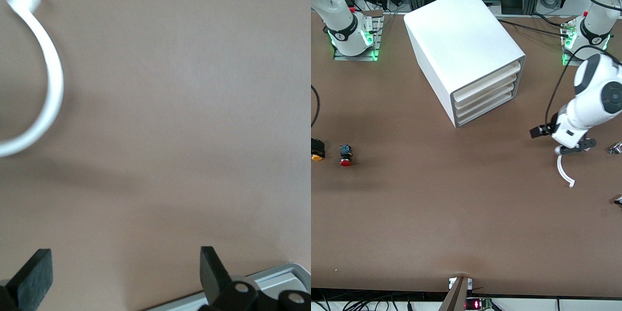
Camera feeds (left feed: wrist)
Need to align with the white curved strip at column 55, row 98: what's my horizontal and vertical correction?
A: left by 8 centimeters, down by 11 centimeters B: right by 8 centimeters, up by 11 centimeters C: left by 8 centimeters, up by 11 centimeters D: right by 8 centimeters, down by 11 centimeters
C: left by 8 centimeters, up by 11 centimeters
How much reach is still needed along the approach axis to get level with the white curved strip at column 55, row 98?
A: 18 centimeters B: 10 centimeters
B: 10 centimeters
